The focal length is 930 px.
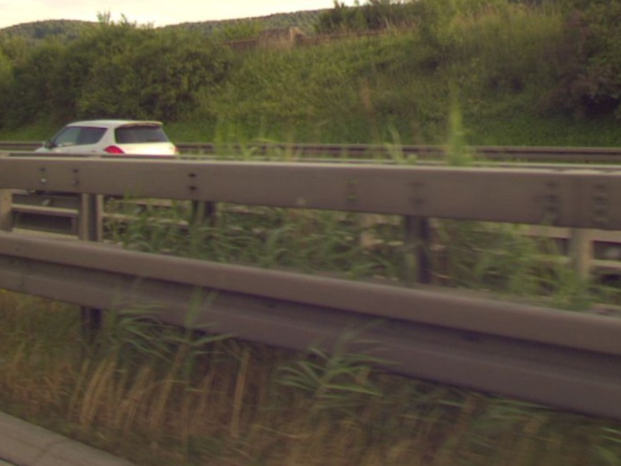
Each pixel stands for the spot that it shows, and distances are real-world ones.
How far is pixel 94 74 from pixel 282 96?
10013 mm

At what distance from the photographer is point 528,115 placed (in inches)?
1081

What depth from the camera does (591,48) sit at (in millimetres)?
25162

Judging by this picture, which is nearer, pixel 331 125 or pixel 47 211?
pixel 47 211

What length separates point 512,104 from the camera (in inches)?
1096

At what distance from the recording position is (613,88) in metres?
24.7

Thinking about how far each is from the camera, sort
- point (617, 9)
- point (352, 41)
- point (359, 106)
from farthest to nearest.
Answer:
point (352, 41)
point (359, 106)
point (617, 9)

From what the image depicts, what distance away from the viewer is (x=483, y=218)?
131 inches

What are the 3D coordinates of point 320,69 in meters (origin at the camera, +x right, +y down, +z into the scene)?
(0.39, -6.32, 36.26)

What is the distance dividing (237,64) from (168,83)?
3.59 m

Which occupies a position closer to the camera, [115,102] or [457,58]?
[457,58]

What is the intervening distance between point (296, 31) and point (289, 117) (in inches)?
308

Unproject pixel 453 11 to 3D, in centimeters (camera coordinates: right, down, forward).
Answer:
(508, -761, 3204)

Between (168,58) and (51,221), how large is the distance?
32.1 m

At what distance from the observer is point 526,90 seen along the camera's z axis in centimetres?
2839

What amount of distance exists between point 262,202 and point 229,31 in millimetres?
45190

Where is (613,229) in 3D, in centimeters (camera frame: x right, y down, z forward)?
(100, -1, 305)

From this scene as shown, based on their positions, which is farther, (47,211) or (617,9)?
(617,9)

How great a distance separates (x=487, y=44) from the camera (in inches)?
1263

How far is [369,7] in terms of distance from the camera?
42616 millimetres

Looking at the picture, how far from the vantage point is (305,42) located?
40195mm

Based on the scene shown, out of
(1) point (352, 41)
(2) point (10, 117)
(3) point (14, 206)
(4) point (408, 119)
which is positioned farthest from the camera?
(2) point (10, 117)

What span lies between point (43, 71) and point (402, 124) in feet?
77.3
